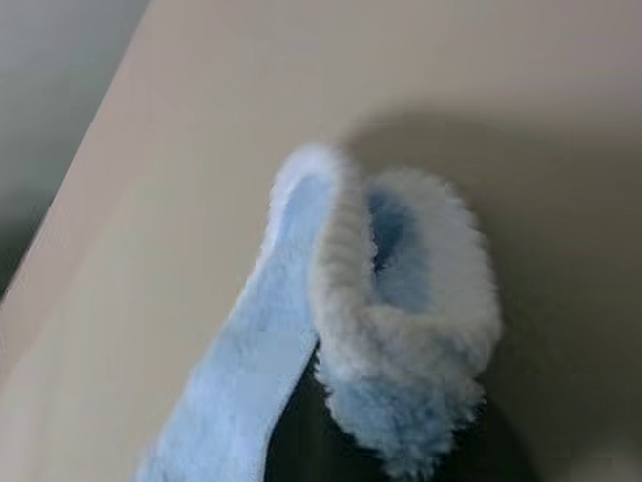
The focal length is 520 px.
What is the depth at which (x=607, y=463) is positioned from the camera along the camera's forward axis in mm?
85

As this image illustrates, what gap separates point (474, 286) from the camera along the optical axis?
8.0 cm

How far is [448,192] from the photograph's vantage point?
102 mm

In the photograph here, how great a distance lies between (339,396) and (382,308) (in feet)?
0.04

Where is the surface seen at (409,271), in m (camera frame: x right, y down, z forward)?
(0.015, 0.005, 0.086)

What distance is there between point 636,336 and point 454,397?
0.151ft

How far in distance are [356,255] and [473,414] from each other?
0.087 ft

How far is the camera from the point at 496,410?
0.207 ft

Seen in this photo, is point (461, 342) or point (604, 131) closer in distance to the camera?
point (461, 342)

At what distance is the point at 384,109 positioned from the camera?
0.14 metres

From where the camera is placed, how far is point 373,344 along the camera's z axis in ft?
0.20

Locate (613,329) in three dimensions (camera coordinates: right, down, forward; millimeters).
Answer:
(51, 15, 89)

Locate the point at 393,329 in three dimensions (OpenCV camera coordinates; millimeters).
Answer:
(9, 11, 61)

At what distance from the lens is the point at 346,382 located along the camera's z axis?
60 millimetres

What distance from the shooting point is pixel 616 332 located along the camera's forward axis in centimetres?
8.8

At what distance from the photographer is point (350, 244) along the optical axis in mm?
75

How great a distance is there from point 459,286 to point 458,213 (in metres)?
0.02

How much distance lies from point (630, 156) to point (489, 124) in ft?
0.10

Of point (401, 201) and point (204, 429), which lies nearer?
point (401, 201)

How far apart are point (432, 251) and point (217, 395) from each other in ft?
0.28

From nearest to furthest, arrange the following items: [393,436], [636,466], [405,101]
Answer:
1. [393,436]
2. [636,466]
3. [405,101]

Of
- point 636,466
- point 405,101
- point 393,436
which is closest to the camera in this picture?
point 393,436

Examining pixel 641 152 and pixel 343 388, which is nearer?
pixel 343 388
